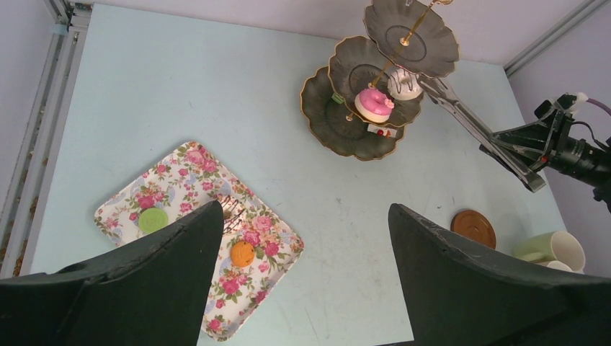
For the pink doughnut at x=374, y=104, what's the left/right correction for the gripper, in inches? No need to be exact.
5 in right
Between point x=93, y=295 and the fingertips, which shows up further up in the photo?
the fingertips
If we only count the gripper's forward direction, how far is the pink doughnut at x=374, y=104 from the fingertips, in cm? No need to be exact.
roughly 35 cm
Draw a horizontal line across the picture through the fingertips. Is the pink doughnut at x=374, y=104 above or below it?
above
